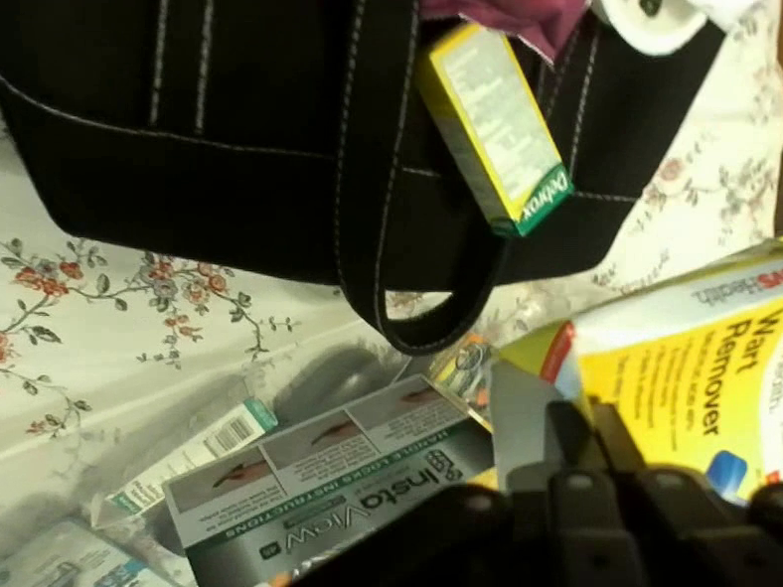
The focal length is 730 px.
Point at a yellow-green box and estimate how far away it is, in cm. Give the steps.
Location: (500, 127)
Endpoints: (449, 152), (538, 107)
Span in the image = sqrt((538 - 449)^2 + (152 - 107)^2) = 100 px
Actual span ≈ 4.9 cm
Depth = focal length * actual span / span in the image = 730 * 4.9 / 100 = 35.8 cm
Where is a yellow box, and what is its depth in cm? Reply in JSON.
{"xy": [689, 367], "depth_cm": 18.3}
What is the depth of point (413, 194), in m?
0.382
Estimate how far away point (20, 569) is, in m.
0.426
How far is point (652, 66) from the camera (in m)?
0.423
